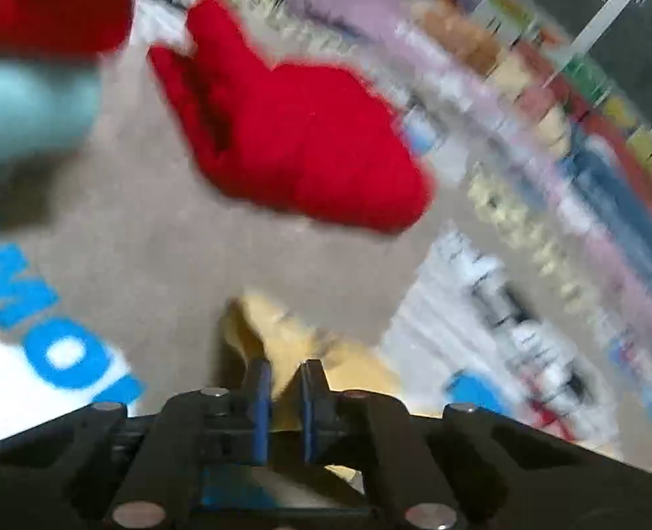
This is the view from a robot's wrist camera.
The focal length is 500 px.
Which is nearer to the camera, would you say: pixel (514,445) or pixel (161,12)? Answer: pixel (514,445)
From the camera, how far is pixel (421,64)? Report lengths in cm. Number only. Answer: 116.3
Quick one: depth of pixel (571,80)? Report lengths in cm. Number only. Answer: 144.1
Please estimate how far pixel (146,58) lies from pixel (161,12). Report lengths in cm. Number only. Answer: 13.3
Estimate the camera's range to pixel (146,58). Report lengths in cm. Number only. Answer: 34.3
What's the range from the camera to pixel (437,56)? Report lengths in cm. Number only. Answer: 118.9
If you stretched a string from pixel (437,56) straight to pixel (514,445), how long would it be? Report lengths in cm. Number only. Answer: 127.2
